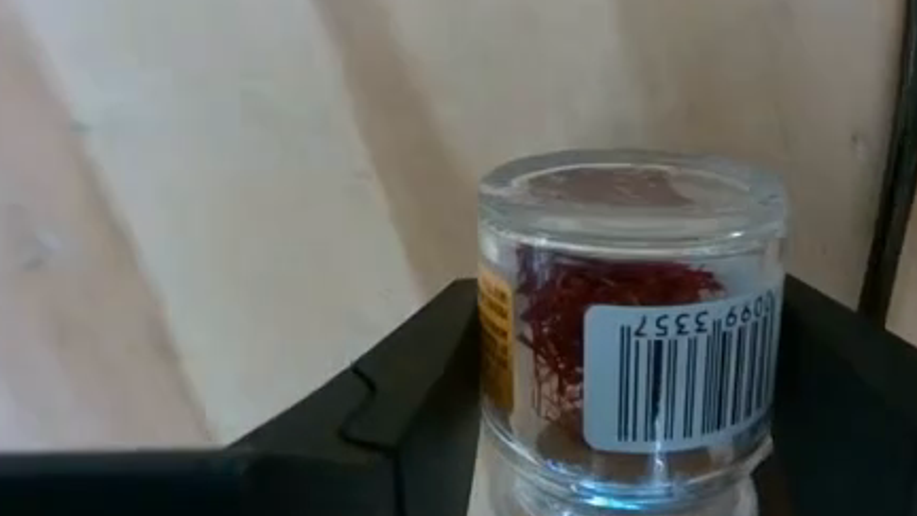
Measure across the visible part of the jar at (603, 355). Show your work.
True size ~ 3.6 cm
Edge pixels: (482, 355), (775, 355)
Size in the image = 775 - 482 = 293 px
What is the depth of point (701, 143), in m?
0.120
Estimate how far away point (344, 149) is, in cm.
11.6
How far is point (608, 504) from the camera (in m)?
0.080
